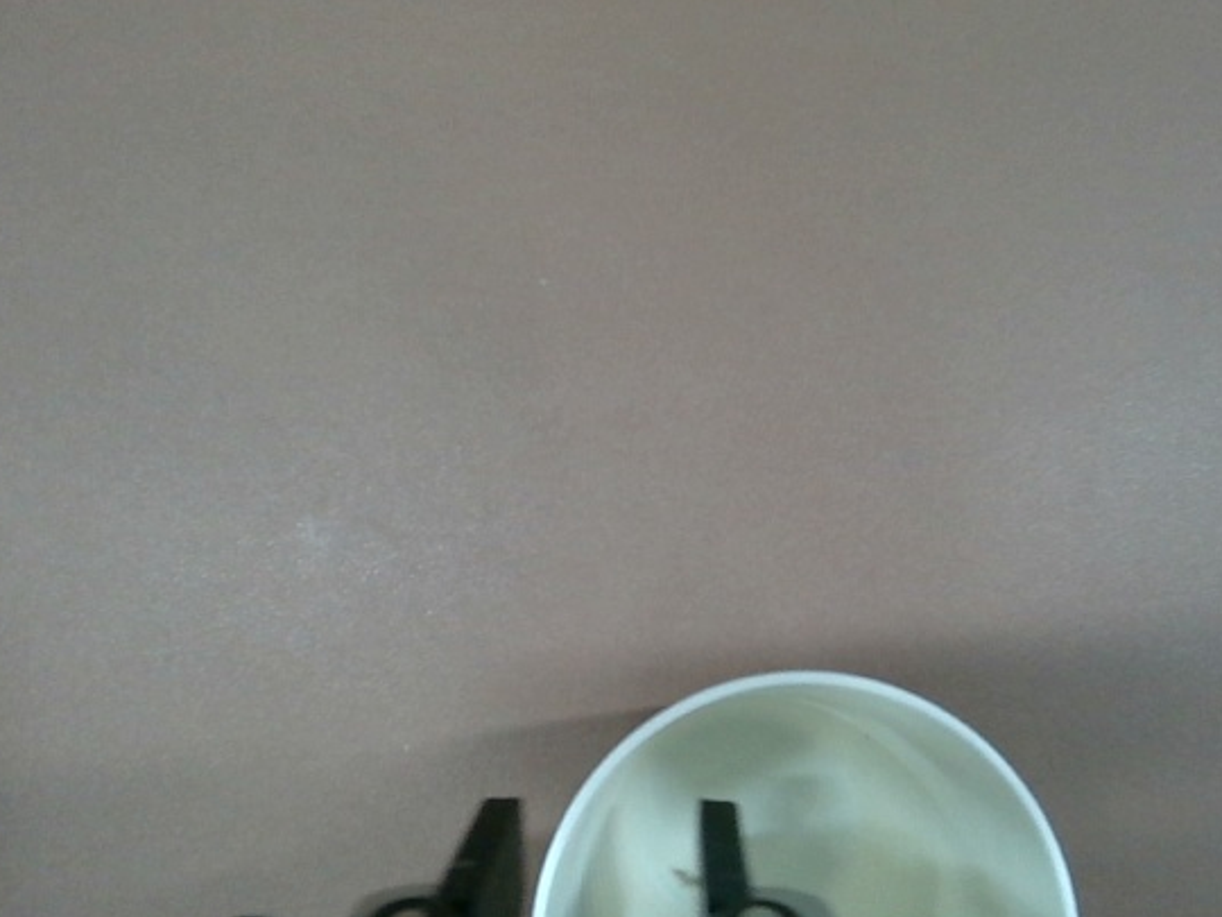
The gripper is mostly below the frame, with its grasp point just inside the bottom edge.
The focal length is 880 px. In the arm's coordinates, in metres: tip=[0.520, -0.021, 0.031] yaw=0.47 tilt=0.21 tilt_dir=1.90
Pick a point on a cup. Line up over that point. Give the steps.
Cup: at (883, 813)
Going straight down, the gripper lands at: (609, 863)
Offset right in the picture ≈ 0.058 m
Offset up in the picture ≈ 0.008 m
Picture right, in the arm's axes = (cos(yaw), sin(yaw)) = (cos(0.47), sin(0.47)) = (0.892, 0.453)
Picture up, in the arm's axes = (-sin(yaw), cos(yaw)) = (-0.453, 0.892)
Move = offset right × picture right + offset up × picture up = 0.058 × (0.892, 0.453) + 0.008 × (-0.453, 0.892) = (0.048, 0.033) m
Goal = tip + move = (0.520, -0.021) + (0.048, 0.033) = (0.568, 0.012) m
Length of the move = √(0.048² + 0.033²) = 0.058 m
Lined up before the move (within 0.02 m)? 0.058 ≥ 0.02, so no
